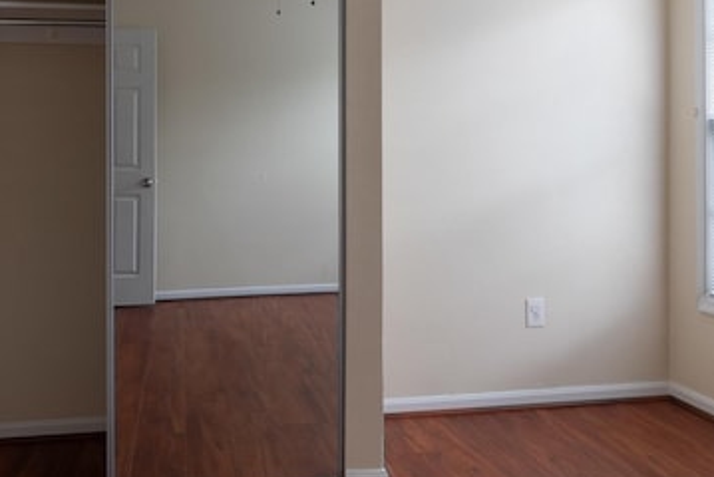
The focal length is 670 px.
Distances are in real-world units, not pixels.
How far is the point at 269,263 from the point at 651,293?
2.08 meters

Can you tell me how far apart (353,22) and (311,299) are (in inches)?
39.4

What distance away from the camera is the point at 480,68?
3.11m

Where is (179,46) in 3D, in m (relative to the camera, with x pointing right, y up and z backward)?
(-0.62, 0.67, -2.25)

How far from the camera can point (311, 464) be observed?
2.49 meters

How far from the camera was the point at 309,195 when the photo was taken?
7.85 ft

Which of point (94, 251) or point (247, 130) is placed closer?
point (247, 130)

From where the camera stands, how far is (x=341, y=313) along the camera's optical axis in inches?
95.5

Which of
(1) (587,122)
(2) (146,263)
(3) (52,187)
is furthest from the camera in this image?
(1) (587,122)

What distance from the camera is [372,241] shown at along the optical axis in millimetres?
2411

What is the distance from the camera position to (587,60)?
3.24m

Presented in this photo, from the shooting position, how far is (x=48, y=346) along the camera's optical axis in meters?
2.79

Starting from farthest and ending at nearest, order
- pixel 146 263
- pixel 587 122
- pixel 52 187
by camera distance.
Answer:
1. pixel 587 122
2. pixel 52 187
3. pixel 146 263

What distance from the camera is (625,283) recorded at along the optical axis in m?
3.41

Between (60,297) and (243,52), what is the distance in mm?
1328

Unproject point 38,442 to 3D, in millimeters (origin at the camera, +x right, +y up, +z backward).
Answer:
(-1325, -842, -2767)

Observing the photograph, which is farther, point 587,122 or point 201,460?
point 587,122

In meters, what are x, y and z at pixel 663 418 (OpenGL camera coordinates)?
(1.39, -0.81, -3.24)

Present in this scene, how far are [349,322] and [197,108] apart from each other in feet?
3.08

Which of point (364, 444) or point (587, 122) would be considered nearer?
point (364, 444)

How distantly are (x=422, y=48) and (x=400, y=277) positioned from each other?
106cm

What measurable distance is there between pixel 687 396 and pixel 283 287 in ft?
7.11

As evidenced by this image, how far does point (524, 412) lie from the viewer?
10.7ft
